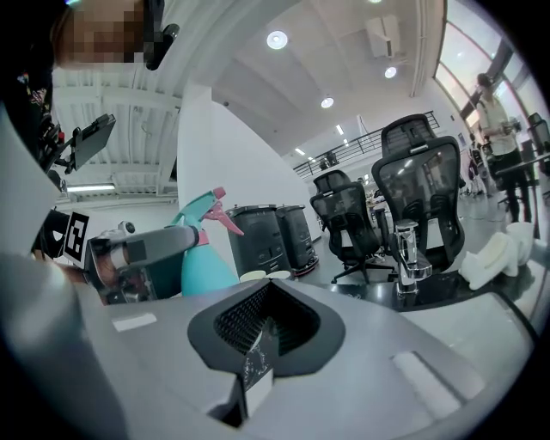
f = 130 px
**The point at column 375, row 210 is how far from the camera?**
86.8 cm.

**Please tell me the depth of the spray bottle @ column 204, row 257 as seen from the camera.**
13.5 cm.

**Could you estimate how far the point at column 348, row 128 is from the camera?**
490.1 cm.

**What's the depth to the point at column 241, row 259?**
111.0 cm.

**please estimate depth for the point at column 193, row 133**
77.7 cm.

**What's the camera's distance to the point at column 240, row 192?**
176.9 cm.

